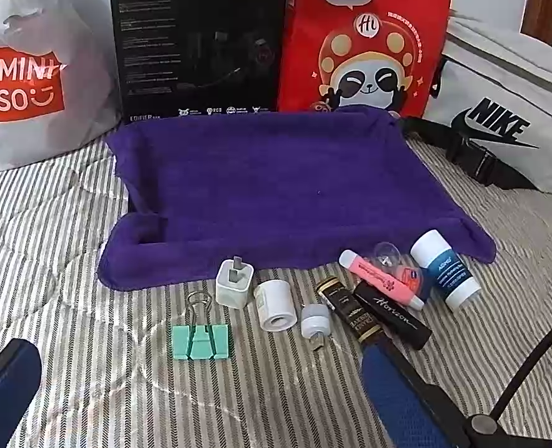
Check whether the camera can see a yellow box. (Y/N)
N
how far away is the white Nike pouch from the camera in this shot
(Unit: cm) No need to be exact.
46
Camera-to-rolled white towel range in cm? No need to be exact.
rolled white towel not visible
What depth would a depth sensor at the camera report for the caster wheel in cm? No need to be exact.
not in the image
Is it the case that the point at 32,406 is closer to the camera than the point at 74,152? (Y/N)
Y
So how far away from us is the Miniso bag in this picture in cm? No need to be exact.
31
